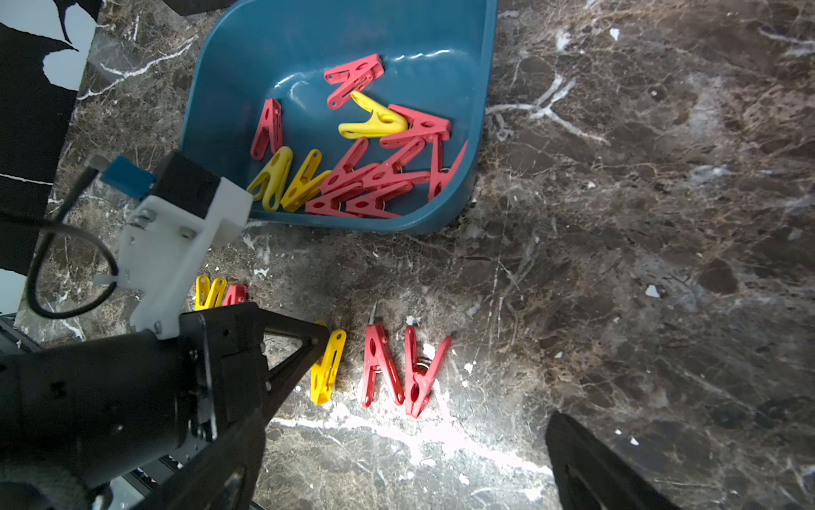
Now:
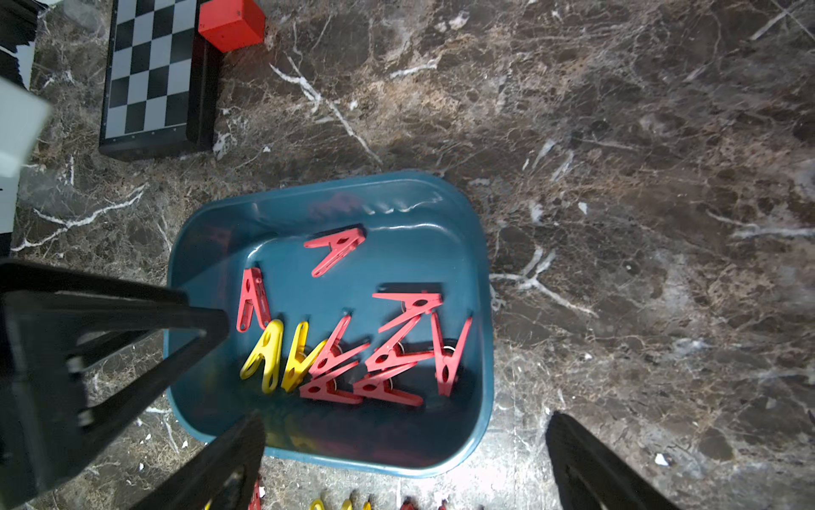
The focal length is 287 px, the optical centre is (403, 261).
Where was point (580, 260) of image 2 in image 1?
[601, 87]
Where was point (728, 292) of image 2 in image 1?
[767, 115]
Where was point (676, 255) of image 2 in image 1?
[713, 78]
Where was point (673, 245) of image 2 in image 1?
[711, 68]
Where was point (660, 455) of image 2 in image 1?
[652, 287]
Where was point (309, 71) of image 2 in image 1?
out of view
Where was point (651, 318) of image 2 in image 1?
[670, 145]
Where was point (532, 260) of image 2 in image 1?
[550, 89]
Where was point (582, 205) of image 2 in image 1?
[614, 32]
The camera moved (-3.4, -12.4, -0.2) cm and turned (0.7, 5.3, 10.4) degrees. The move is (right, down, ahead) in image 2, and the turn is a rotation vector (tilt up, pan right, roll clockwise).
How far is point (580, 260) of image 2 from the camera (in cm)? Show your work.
Match in image 1: (601, 87)
Lens distortion: small, but non-square pixels can throw off triangulation
Depth ≈ 20.2 cm
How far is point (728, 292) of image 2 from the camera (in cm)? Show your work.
Match in image 1: (767, 115)
Lens distortion: small, but non-square pixels can throw off triangulation
Depth ≈ 17.6 cm
